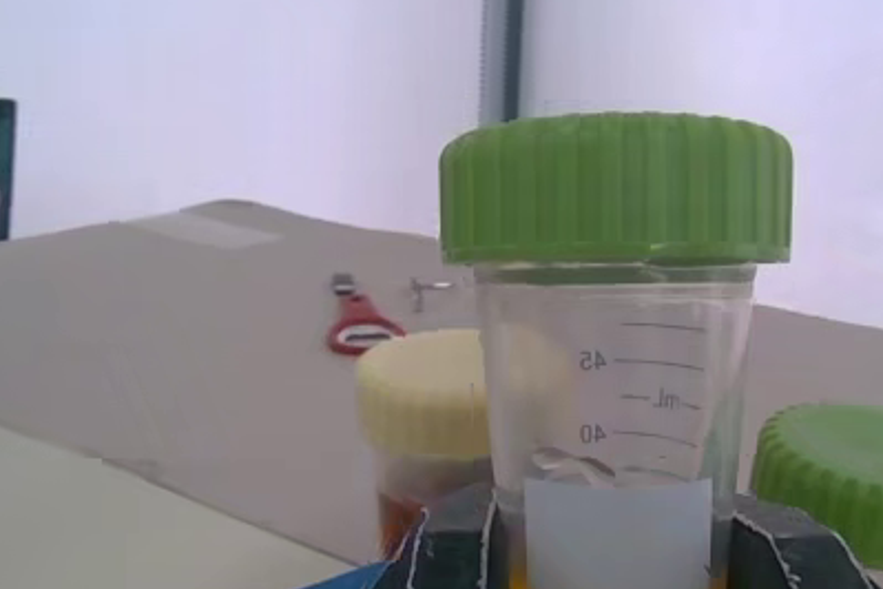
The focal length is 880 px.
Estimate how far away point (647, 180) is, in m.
0.070
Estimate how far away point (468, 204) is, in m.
0.075
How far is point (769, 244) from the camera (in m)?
0.075
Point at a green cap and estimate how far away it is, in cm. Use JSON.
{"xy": [611, 187], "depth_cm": 7.0}
